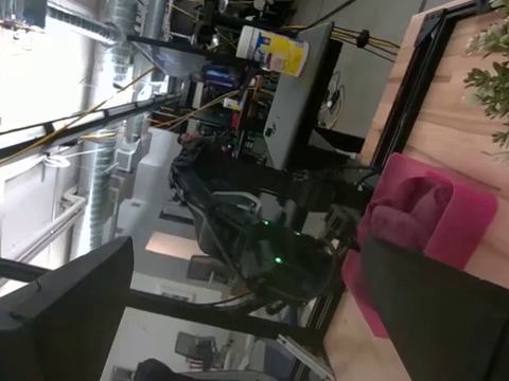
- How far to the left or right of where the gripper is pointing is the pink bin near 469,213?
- right by 12.0 inches
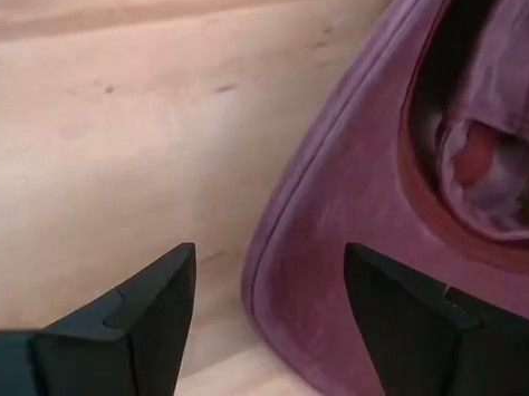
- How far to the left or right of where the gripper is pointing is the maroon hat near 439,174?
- right by 2.8 inches
